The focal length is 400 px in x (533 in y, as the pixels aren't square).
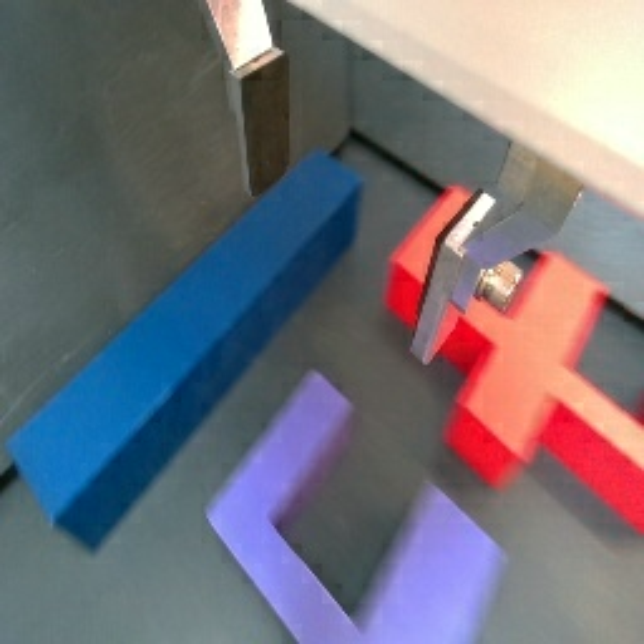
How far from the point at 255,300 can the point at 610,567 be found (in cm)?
18.7

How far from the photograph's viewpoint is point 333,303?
9.48 inches

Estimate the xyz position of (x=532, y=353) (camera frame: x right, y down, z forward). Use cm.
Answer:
(10.6, 1.0, 19.0)

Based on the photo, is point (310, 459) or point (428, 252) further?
point (428, 252)

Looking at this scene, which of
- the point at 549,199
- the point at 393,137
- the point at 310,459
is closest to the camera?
the point at 549,199

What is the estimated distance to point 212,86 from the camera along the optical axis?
241mm

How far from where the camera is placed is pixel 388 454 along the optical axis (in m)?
0.198

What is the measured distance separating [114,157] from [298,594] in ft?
0.608

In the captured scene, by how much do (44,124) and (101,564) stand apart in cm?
15.9

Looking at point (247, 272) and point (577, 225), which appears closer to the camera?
point (247, 272)

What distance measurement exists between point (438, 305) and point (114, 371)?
0.458 ft

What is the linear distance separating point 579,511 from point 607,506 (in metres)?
0.014

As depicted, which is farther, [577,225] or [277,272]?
[577,225]

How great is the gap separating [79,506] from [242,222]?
0.420 feet

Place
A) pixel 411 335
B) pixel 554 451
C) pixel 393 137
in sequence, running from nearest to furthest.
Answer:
pixel 554 451 < pixel 411 335 < pixel 393 137

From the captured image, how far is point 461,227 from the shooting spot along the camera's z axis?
0.114 m

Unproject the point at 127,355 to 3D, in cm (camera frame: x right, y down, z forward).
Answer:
(-8.6, 1.1, 17.9)

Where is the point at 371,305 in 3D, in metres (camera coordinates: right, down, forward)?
(0.034, -0.009, 0.241)

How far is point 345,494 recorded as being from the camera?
188 millimetres

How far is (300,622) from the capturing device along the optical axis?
13.7 centimetres

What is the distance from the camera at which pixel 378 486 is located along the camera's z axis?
190mm

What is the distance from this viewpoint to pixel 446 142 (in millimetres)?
279

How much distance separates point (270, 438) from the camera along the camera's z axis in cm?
16.9
